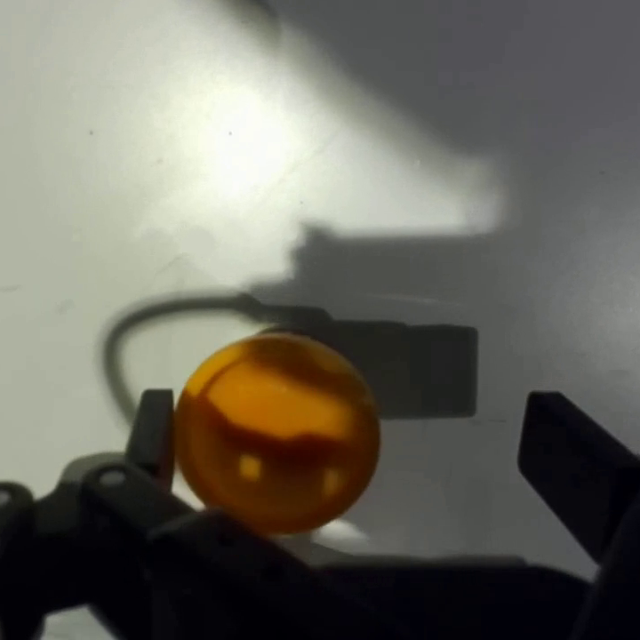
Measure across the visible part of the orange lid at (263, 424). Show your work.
Actual size ≈ 5.4 cm
Edge pixels: (186, 384), (369, 479)
Size in pixels = √((369 − 186)² + (479 − 384)²) = 206 px
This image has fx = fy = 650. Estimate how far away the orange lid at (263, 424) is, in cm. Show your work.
Distance = focal length × actual size ÷ size in pixels = 650 × 5.4 ÷ 206 = 17.0 cm
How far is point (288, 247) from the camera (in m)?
0.21
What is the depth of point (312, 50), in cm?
19.2
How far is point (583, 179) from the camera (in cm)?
18.8
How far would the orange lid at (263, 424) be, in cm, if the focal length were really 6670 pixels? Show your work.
Distance = focal length × actual size ÷ size in pixels = 6670 × 5.4 ÷ 206 = 174.8 cm
